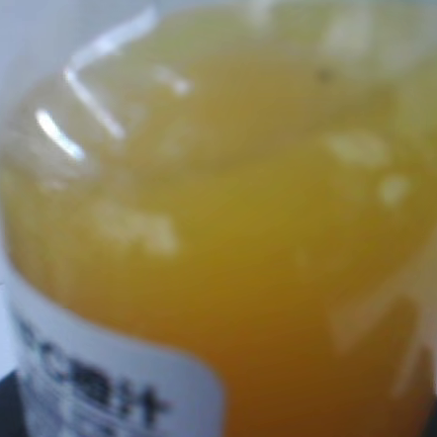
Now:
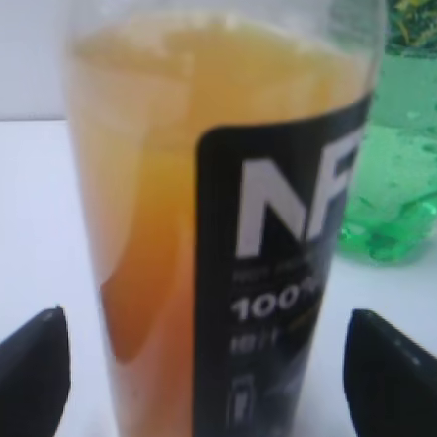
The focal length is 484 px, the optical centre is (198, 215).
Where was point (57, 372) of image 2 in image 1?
on the gripper
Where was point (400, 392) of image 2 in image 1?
on the gripper
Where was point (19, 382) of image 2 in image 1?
on the gripper
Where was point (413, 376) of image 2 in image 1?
on the gripper
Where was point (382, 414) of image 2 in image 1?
on the gripper
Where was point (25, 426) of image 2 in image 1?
on the gripper
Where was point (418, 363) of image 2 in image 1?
on the gripper
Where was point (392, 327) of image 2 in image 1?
on the gripper
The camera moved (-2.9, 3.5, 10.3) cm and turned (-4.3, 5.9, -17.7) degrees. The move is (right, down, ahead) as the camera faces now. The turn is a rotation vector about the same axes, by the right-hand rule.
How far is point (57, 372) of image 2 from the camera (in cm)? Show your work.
Same point in image 1: it moves with the camera, so can't triangulate
Estimated depth ≈ 11.0 cm
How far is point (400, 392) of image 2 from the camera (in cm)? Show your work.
Same point in image 1: it moves with the camera, so can't triangulate
Estimated depth ≈ 9.1 cm
